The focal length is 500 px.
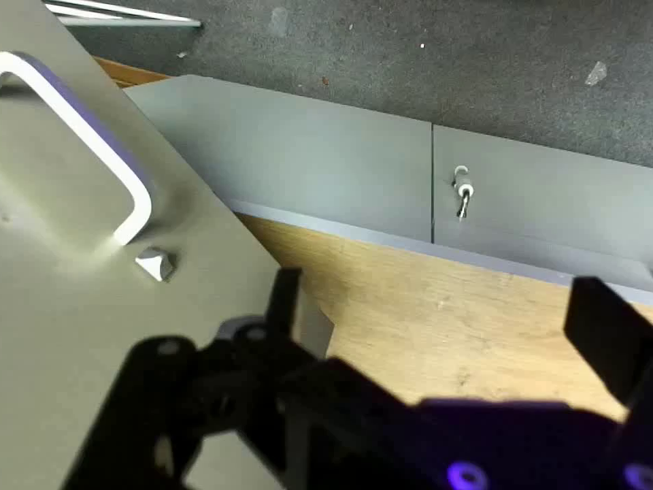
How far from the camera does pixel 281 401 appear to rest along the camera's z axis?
0.10 meters

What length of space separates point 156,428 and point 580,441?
73 mm

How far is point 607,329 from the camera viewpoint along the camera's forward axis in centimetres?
13.5

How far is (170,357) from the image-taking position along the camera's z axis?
10.6 cm

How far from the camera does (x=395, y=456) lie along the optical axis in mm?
72

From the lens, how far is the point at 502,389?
364mm

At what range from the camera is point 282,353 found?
10.9 cm

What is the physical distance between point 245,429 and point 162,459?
3.7 cm

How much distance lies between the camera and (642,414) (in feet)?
0.27

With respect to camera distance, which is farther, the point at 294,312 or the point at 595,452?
the point at 294,312

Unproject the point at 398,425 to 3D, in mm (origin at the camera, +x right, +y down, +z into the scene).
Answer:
(11, 29, 80)

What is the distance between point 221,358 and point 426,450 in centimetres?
5.7

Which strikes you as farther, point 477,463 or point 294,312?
point 294,312

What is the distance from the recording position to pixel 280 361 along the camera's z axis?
106 millimetres

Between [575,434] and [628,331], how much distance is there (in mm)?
52

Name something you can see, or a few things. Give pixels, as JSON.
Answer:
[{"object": "handle", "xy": [75, 126]}, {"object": "small knob", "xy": [154, 263]}]

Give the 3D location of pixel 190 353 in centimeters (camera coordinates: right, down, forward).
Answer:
(-3.0, 2.4, 10.9)
